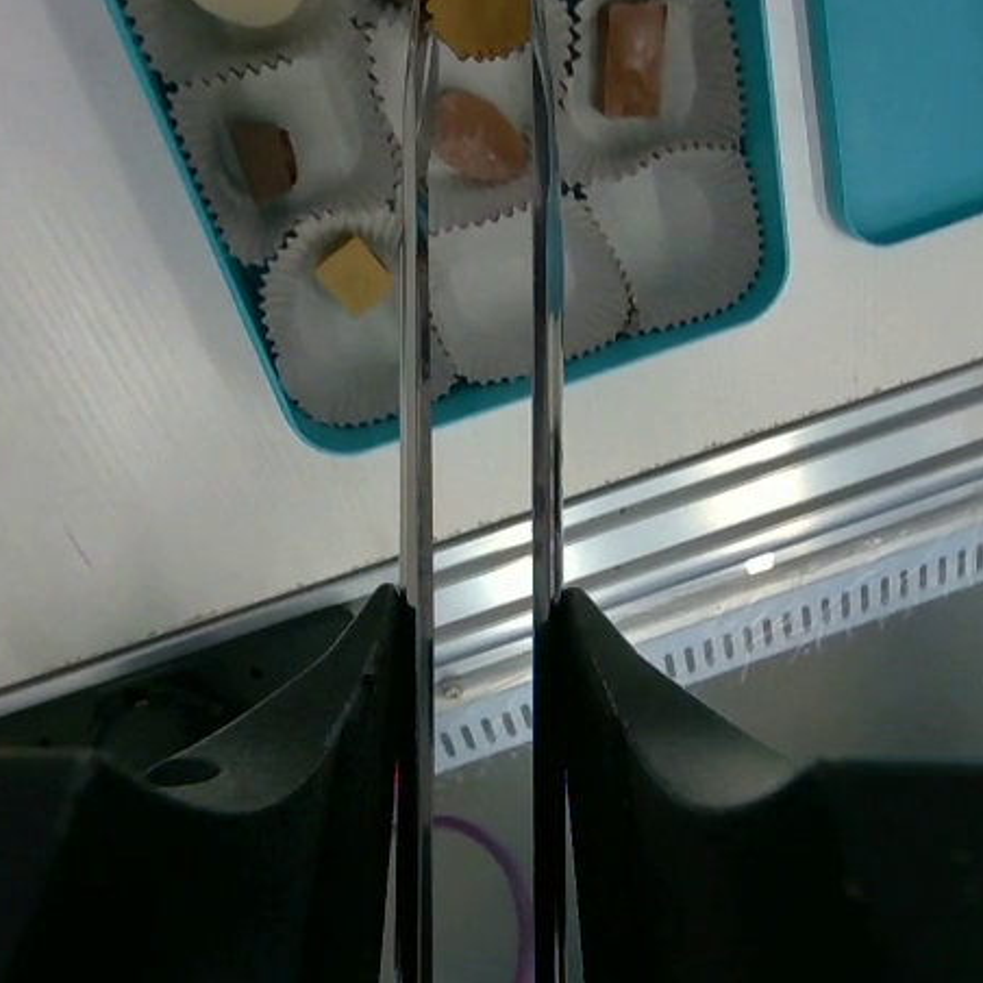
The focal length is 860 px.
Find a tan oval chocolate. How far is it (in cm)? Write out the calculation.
Pixel: (481, 144)
Edges: (455, 169), (498, 112)
Size in pixels = √((498 - 455)² + (169 - 112)²) = 71 px
Real size ≈ 2.4 cm
Depth = focal length × real size / size in pixels = 860 × 2.4 / 71 = 29.1 cm
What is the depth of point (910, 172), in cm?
34.9
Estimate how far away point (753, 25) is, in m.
0.27
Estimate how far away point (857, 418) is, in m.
0.40
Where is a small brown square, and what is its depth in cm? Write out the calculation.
Pixel: (264, 148)
Edges: (256, 123), (277, 195)
Size in pixels = √((277 - 256)² + (195 - 123)²) = 75 px
Real size ≈ 2.3 cm
Depth = focal length × real size / size in pixels = 860 × 2.3 / 75 = 26.4 cm
